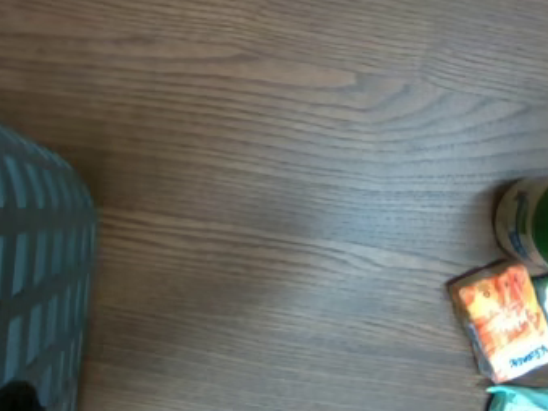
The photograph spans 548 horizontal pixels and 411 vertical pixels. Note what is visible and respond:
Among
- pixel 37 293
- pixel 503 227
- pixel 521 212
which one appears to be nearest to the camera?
pixel 37 293

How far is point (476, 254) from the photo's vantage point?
0.382 metres

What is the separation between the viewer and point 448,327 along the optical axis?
38.2 centimetres

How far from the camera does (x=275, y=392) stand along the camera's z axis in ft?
1.260

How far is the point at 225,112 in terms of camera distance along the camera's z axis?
0.382 meters

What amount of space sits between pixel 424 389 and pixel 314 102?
8.98 inches

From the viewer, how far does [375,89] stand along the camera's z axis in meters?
0.381

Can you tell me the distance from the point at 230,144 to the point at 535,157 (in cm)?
22.6

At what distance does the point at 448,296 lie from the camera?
1.253ft

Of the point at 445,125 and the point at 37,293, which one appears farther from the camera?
the point at 445,125

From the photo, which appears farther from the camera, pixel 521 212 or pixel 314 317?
pixel 314 317

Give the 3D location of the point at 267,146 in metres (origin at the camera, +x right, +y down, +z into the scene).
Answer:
(-0.004, -0.042, 0.382)

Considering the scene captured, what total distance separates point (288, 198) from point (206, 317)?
0.106m

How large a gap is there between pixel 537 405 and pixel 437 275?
115mm

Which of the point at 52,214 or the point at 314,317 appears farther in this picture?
the point at 314,317

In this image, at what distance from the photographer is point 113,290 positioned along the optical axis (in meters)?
0.386

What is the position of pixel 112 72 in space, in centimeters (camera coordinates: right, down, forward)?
(-11.3, -9.3, 38.3)

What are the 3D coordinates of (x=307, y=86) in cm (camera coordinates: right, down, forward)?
(2.5, -8.5, 38.1)

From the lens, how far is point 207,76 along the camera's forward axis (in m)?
0.382

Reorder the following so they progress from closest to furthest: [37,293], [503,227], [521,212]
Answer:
1. [37,293]
2. [521,212]
3. [503,227]

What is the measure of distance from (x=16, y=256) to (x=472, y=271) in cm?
30.2

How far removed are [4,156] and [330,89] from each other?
0.759ft

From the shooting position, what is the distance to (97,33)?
0.383 metres
